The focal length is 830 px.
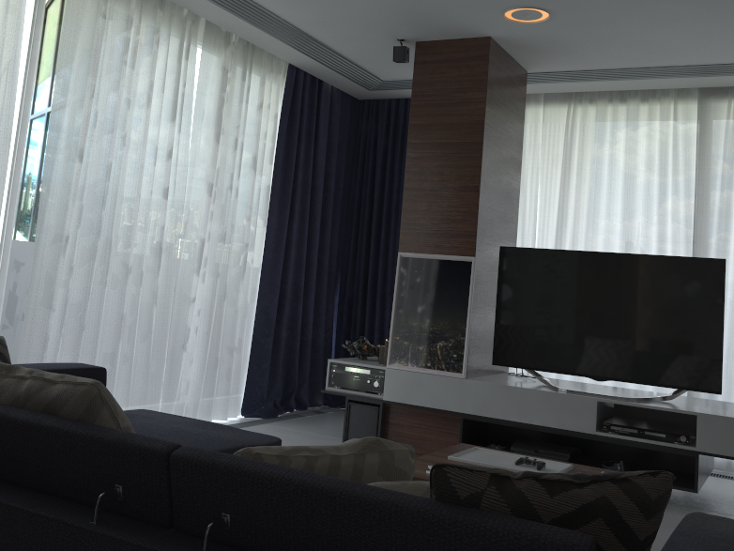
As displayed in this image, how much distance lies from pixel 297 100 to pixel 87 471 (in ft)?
15.2

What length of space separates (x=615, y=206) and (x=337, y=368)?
7.85 feet

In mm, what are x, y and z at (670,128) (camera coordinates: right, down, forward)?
(2165, -1053, 5916)

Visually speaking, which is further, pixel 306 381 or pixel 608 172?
pixel 306 381

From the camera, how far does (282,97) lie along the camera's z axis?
6.04 metres

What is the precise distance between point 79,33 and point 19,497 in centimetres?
308

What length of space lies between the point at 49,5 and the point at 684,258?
3.70 meters

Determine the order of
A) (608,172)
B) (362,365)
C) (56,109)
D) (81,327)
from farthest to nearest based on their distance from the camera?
(608,172) → (362,365) → (81,327) → (56,109)

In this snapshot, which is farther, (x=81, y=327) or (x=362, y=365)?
(x=362, y=365)

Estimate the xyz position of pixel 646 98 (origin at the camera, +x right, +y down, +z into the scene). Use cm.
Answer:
(203, -129, 601)

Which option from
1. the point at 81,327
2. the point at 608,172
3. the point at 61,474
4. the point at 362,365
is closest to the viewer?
the point at 61,474

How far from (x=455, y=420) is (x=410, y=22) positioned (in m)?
2.34

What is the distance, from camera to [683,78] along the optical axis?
5.52 meters

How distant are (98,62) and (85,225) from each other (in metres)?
0.88

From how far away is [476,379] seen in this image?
4905mm

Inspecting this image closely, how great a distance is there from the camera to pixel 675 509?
4429 mm

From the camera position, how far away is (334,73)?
6130 millimetres

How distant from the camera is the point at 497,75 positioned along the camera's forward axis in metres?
5.10

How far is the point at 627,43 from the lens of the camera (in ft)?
16.0

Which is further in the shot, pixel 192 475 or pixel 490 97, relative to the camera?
pixel 490 97

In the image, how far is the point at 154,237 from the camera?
489 centimetres

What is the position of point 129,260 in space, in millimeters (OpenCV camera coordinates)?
(-1348, -85, 4672)

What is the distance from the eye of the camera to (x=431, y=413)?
5.00m
